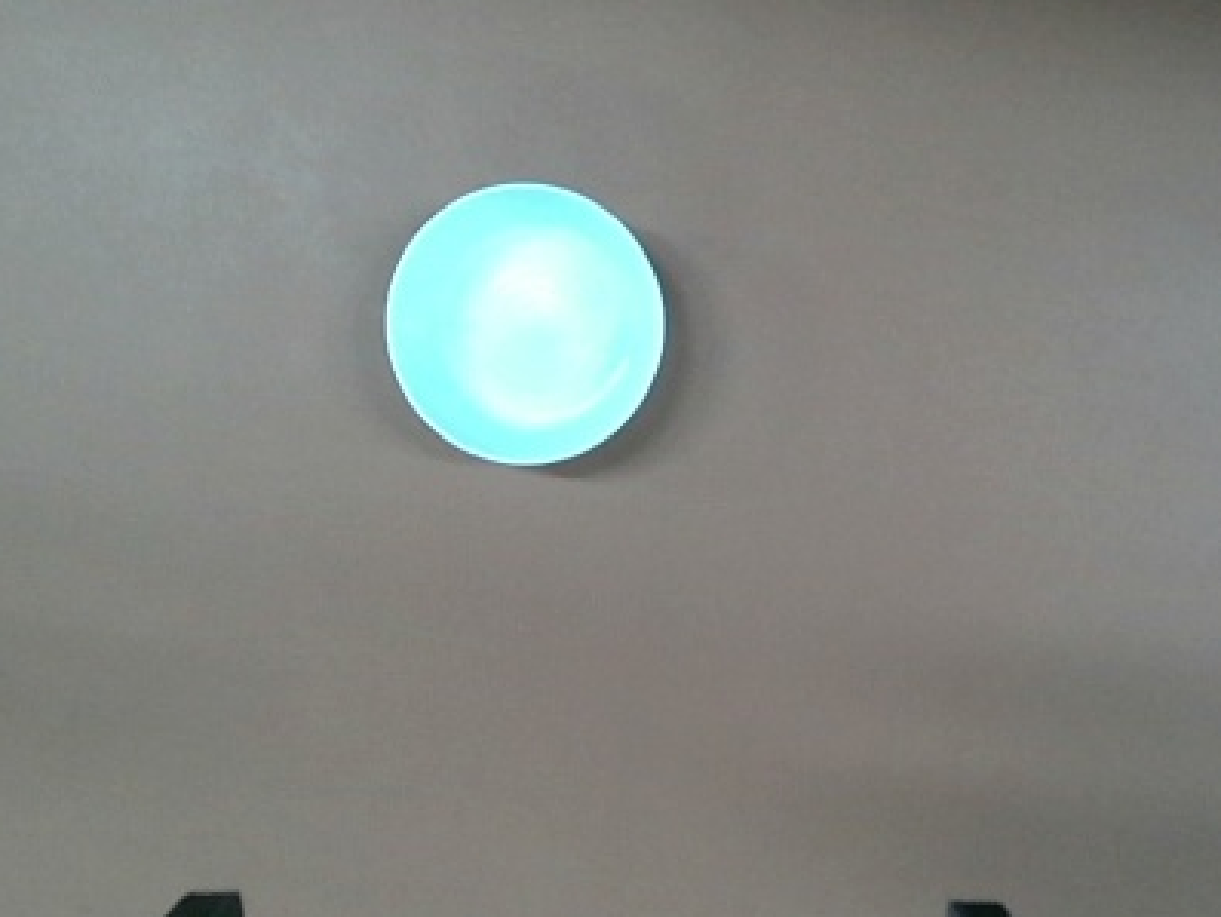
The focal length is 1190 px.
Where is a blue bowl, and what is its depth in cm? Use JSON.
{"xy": [523, 323], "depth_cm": 54.3}
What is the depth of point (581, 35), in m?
0.54
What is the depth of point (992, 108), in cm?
54.2
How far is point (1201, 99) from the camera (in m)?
0.54
